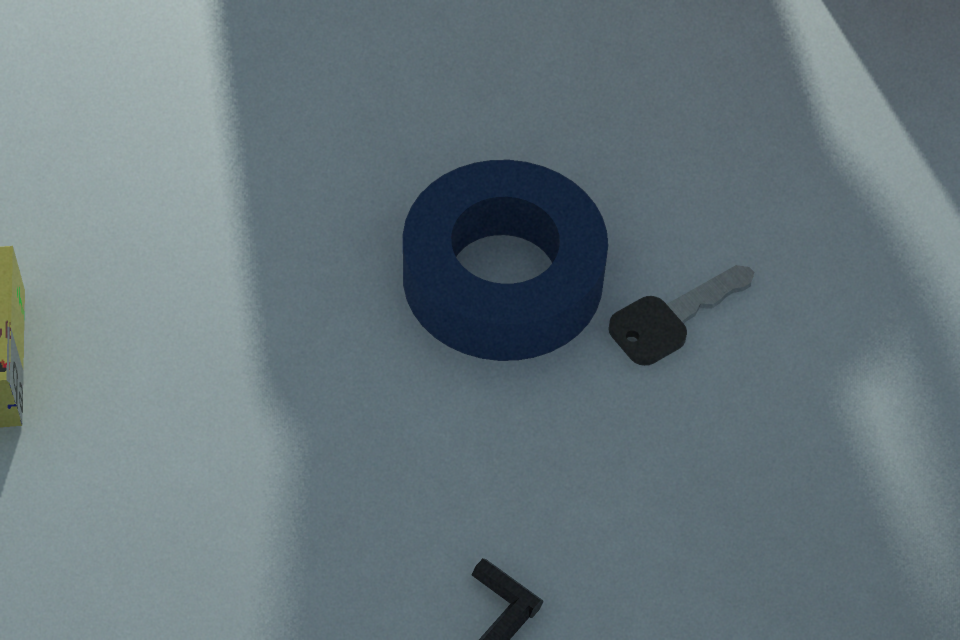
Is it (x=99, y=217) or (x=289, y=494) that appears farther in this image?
(x=99, y=217)

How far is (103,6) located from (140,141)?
0.197 feet

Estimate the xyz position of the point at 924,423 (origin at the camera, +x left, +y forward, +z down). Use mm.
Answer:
(-128, 577, 30)

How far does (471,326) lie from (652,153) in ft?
0.322

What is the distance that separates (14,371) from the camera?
56.0 cm

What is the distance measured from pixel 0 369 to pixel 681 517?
193 millimetres

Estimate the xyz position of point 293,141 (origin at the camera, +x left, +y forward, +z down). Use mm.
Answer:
(59, 631, -56)

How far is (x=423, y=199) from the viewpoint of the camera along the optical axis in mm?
595

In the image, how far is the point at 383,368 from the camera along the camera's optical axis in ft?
1.912

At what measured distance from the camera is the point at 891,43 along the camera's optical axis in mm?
662

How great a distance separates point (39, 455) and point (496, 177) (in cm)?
15.7

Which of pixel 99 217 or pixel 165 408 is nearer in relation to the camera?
pixel 165 408

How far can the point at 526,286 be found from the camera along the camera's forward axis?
0.578m

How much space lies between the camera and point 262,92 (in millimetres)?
642

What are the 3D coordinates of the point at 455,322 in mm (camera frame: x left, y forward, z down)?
(7, 576, 1)

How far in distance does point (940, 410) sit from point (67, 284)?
0.853ft

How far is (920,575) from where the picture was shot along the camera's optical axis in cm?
54.9

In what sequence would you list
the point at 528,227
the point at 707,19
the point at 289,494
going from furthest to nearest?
the point at 707,19 > the point at 528,227 > the point at 289,494

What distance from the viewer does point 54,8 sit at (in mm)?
660

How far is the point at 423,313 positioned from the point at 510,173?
52 mm

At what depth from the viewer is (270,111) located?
63.7 cm

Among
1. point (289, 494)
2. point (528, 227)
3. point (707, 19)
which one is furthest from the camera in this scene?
point (707, 19)
